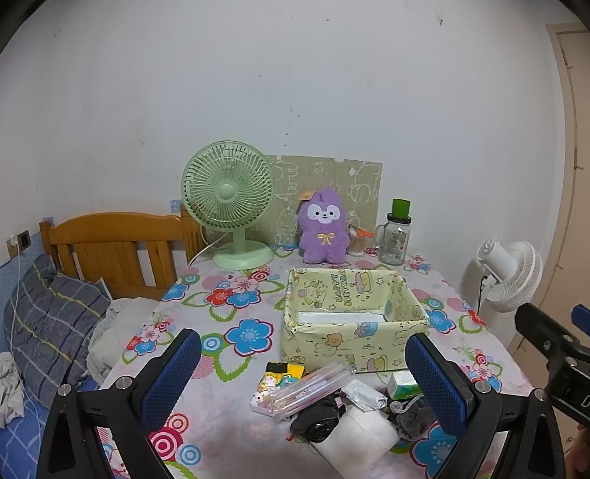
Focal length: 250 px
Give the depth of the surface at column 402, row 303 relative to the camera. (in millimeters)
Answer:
359 mm
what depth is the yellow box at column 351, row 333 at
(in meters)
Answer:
0.276 m
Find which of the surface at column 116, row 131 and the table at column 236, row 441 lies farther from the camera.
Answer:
the surface at column 116, row 131
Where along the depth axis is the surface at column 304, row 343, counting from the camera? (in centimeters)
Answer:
28.0 cm
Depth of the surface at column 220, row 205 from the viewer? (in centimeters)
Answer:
52.3 cm
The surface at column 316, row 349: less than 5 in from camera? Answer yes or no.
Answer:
no
